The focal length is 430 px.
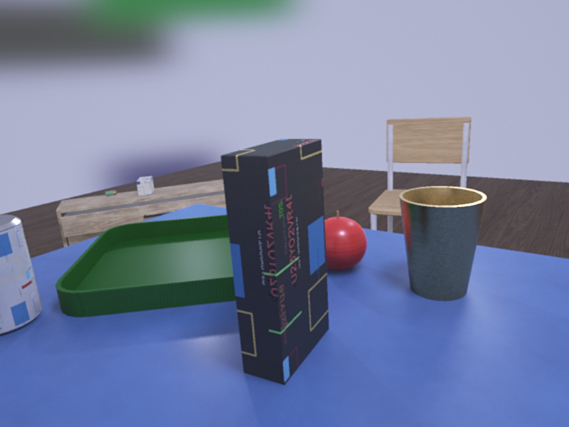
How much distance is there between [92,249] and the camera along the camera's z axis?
0.594m

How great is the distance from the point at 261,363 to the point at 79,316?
0.772 feet

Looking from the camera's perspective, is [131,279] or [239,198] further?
[131,279]

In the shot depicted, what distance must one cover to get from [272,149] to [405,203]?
179 millimetres

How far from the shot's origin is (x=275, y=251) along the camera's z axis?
305mm

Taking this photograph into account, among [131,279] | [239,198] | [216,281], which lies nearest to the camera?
[239,198]

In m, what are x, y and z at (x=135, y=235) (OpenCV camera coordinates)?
(-0.239, 0.036, 0.694)

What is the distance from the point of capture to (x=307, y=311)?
0.361m

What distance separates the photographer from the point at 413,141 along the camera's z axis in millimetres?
2313

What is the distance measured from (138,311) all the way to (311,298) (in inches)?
8.23

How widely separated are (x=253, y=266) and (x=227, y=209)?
4.6 centimetres

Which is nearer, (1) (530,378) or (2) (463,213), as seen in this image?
(1) (530,378)

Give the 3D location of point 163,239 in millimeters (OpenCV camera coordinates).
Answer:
(-192, 41, 685)

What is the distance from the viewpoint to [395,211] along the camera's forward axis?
2053mm

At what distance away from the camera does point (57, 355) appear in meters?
0.395

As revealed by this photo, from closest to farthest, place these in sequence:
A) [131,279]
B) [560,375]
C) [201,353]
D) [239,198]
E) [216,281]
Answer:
[239,198] < [560,375] < [201,353] < [216,281] < [131,279]

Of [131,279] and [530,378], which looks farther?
[131,279]

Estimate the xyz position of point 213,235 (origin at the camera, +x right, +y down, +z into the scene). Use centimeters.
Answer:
(-11.2, 3.6, 68.6)

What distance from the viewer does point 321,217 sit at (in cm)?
37.0

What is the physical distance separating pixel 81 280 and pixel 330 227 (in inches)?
12.54

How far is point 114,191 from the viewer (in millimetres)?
2219

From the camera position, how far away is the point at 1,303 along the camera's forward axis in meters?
0.426

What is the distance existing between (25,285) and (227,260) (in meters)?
0.235
